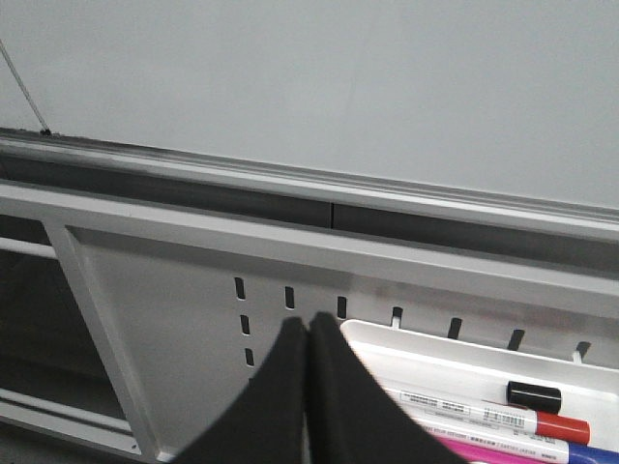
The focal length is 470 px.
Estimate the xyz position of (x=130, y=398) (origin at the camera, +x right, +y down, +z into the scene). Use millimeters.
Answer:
(-192, 186, 502)

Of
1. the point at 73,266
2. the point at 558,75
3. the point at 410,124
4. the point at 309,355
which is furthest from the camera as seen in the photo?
the point at 73,266

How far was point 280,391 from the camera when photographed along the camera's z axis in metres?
0.079

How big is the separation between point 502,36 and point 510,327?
0.198 metres

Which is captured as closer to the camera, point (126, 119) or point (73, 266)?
point (126, 119)

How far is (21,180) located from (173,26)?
0.621 feet

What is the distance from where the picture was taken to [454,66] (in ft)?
0.734

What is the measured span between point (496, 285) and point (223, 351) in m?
0.245

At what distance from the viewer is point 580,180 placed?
0.795 feet

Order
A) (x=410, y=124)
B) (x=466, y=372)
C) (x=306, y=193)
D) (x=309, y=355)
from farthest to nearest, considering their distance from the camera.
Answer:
(x=466, y=372) > (x=306, y=193) > (x=410, y=124) > (x=309, y=355)

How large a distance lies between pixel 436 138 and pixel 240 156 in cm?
11.4

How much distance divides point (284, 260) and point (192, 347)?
0.165m

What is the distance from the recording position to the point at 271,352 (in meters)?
0.093

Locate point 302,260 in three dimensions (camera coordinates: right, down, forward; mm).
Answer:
(-7, 26, 319)

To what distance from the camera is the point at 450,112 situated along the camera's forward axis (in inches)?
9.33

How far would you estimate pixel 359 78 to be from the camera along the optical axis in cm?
23.8

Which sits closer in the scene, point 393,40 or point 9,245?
point 393,40

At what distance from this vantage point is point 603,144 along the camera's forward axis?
0.750ft

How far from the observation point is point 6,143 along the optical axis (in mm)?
321

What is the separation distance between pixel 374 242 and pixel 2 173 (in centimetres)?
27.6

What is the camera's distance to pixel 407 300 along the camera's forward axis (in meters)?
0.332

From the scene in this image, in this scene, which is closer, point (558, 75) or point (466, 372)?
point (558, 75)

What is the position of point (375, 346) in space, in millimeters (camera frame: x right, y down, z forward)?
(47, 93, 353)
